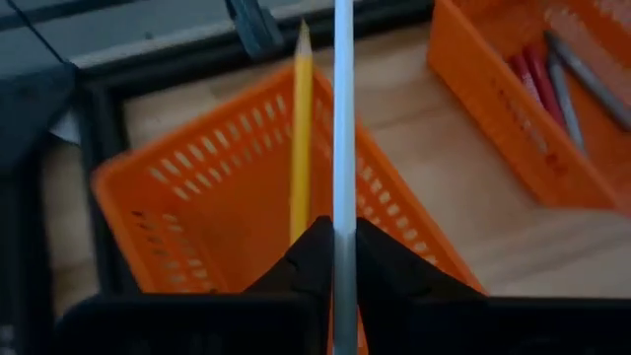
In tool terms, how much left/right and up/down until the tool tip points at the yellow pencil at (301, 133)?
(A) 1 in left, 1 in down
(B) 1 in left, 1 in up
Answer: B
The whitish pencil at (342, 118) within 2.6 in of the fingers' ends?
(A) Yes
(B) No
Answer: A
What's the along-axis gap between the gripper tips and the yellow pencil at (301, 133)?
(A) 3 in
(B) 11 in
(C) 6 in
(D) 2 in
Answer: D
